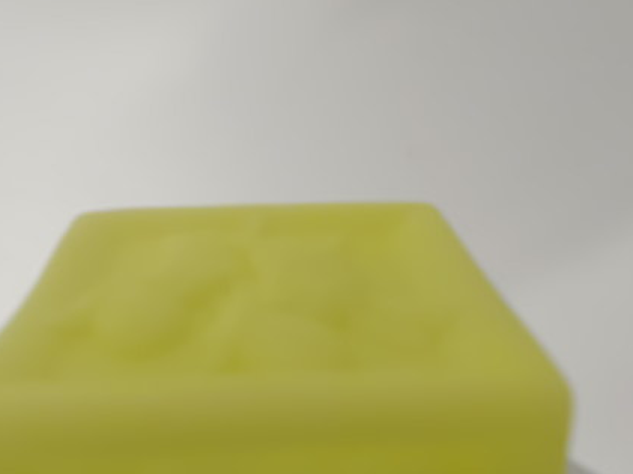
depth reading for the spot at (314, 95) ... 264 mm
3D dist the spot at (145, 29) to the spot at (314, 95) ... 62 mm
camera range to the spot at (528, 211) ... 283 mm
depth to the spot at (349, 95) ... 264 mm
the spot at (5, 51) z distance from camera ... 250 mm
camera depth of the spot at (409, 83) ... 265 mm
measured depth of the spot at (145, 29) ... 251 mm
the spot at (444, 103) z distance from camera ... 268 mm
